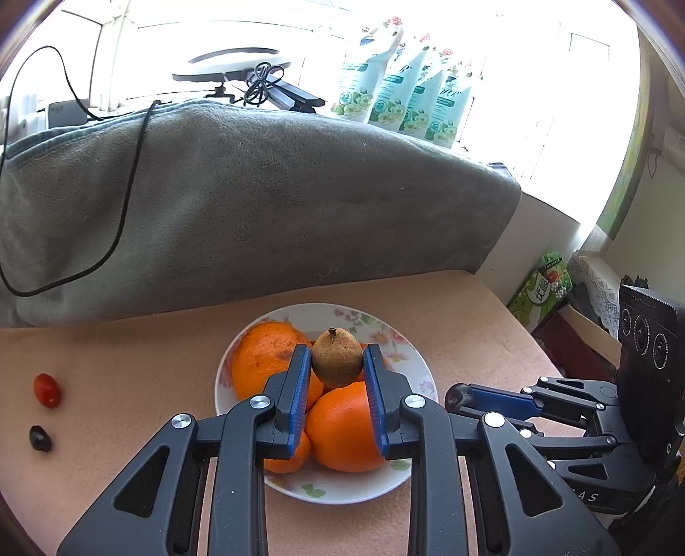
Prompt: Distance, the surface at (478, 208) to the surface at (524, 154)?
Response: Around 176 centimeters.

Prompt: How far is the surface at (352, 237) from where the picture was taken?
Response: Roughly 26 centimeters from the viewpoint.

Prompt: Which one is more distant from the lens: the surface at (478, 208) or the surface at (524, 154)?
Response: The surface at (524, 154) is further.

Prompt: If you measured from the camera, would the surface at (169, 294) or the surface at (263, 360) be closer?
Response: The surface at (263, 360).

Prompt: The surface at (180, 280) — depth?
Response: Depth: 19 centimeters.

Prompt: Where along the depth axis is the surface at (290, 196), counting from the camera?
Response: I'd say 20 centimeters.

Prompt: How far is the surface at (352, 237) away from the surface at (290, 196)?
Response: It's about 9 centimeters.

